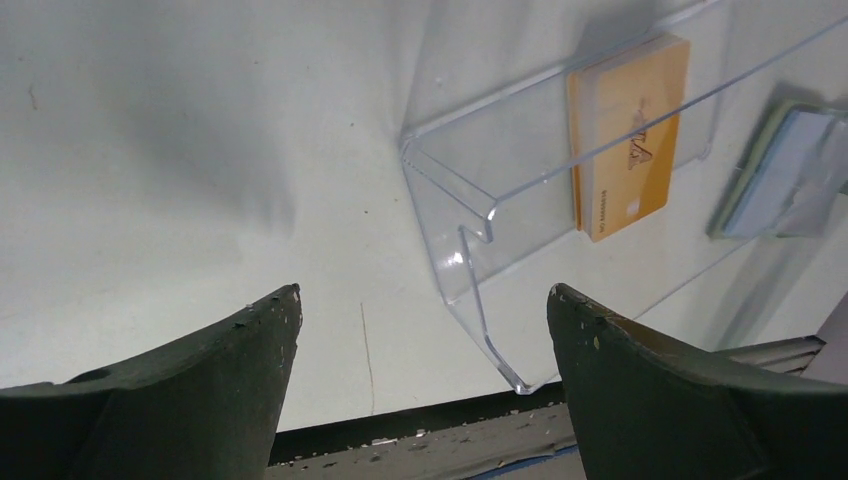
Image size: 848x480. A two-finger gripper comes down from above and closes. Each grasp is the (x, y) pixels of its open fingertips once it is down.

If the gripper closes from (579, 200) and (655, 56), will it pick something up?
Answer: No

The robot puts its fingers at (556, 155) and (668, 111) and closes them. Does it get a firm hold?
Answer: Yes

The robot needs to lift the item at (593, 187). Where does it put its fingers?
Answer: [[549, 131], [683, 22]]

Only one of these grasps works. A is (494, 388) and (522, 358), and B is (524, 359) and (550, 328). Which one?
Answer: A

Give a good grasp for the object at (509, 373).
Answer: [[491, 389], [524, 358]]

